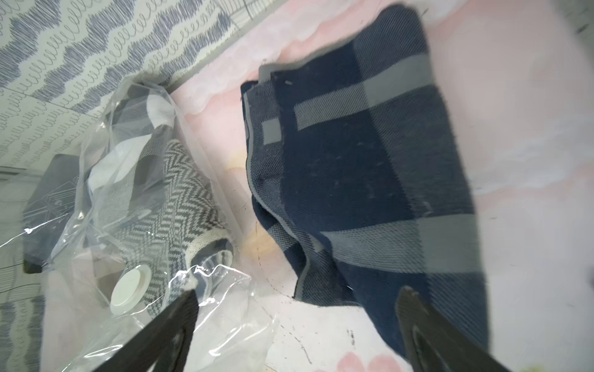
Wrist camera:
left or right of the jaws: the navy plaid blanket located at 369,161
right
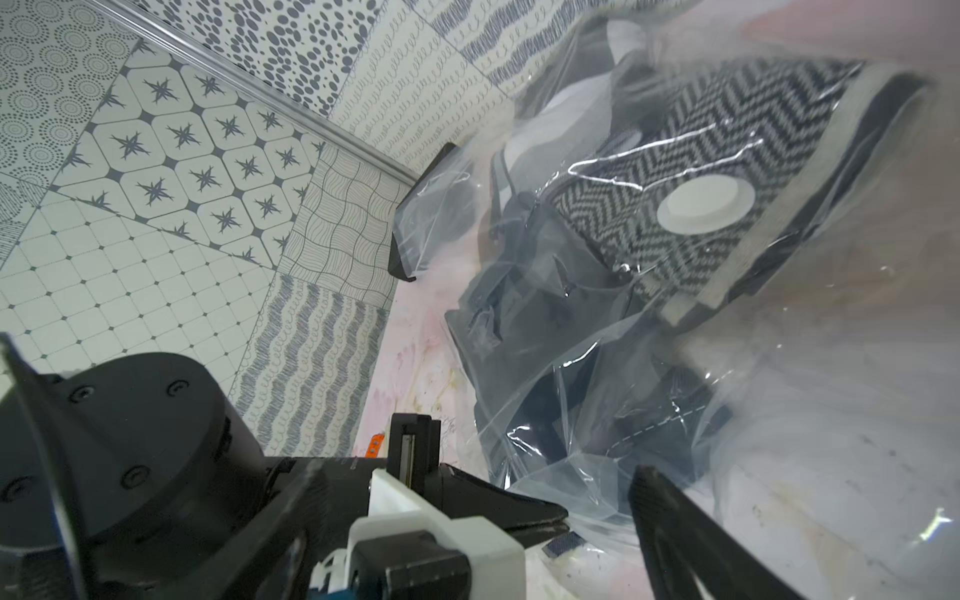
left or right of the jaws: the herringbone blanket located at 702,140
right
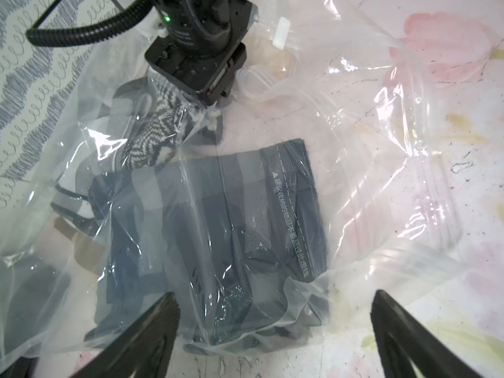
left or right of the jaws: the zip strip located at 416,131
right
